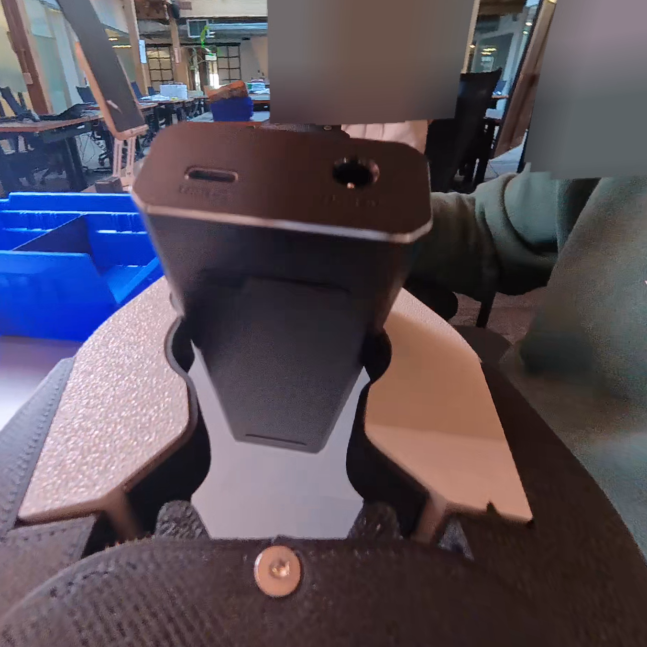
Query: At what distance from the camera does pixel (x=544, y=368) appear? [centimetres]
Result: 33.1cm.
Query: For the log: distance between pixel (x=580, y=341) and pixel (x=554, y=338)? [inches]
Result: 1.1in.
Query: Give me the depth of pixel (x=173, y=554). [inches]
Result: 2.0in.
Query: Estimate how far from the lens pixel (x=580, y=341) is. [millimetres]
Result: 295mm.
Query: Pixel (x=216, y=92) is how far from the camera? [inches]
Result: 93.6in.
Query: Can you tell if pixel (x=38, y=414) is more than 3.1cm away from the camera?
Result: Yes.
